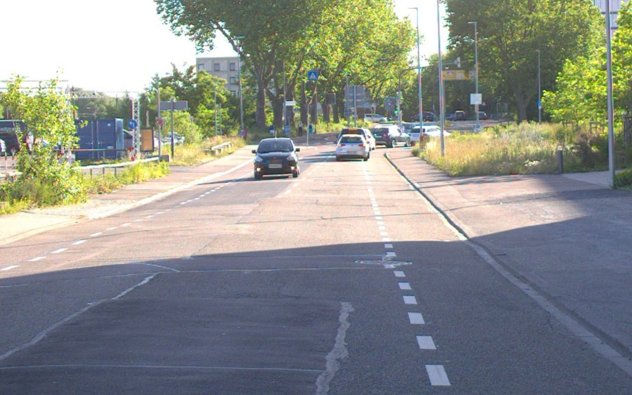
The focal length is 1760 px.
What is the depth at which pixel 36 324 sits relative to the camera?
15317 millimetres

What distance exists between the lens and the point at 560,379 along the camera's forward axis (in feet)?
39.3

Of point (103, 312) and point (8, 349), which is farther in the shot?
point (103, 312)

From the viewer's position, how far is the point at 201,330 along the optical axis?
14231 millimetres

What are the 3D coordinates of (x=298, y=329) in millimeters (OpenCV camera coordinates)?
(-143, 1078, 14500)

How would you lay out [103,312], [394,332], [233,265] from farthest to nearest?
1. [233,265]
2. [103,312]
3. [394,332]

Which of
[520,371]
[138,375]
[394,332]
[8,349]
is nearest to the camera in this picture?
[138,375]

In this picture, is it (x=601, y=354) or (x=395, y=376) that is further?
(x=601, y=354)

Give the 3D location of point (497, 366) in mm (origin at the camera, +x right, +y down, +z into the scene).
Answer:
(1299, 1198, 12544)

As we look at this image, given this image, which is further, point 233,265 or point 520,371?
point 233,265

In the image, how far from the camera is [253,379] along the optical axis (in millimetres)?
11243

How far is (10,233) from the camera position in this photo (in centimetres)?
3270

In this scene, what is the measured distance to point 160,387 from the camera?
1091cm

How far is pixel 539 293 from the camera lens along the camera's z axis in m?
19.9

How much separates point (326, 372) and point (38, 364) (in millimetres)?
1987

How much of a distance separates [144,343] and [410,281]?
7.69 m

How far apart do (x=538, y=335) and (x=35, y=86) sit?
37020mm

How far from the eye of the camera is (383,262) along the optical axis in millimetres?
24353

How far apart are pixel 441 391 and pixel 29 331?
15.8ft

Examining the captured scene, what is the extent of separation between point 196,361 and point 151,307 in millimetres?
4260

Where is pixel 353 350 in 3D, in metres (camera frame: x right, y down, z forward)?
(0.29, 1.15, 13.31)

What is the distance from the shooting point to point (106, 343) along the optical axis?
43.1 feet

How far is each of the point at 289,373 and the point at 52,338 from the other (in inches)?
113
